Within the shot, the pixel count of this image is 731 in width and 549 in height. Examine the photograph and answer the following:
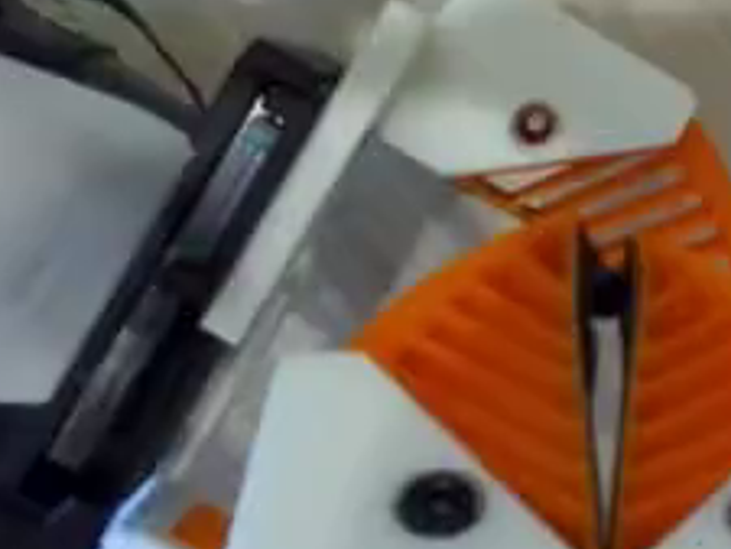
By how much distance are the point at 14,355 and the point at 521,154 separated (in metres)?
0.09

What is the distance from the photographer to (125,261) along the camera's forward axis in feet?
0.73

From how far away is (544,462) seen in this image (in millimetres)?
144

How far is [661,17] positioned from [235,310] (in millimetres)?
223

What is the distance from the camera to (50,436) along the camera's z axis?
0.23 m

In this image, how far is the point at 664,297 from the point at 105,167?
0.318 ft

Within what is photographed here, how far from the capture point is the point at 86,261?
0.705ft

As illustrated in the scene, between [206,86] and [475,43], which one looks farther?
[206,86]

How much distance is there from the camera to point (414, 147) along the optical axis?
229mm

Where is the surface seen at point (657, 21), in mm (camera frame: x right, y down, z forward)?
(97, -85, 386)

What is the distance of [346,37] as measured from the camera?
0.41 metres

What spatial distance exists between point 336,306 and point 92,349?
0.21m

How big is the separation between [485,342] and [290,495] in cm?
4.0

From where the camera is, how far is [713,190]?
22.7 centimetres

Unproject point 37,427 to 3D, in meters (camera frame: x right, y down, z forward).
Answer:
(-0.057, 0.027, 0.231)

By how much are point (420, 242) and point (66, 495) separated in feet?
0.67

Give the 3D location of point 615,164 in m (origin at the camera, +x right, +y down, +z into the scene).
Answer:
(0.048, -0.021, 0.225)

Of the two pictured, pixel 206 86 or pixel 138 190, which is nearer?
pixel 138 190

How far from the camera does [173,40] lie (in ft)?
1.39

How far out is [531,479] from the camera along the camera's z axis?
141 millimetres
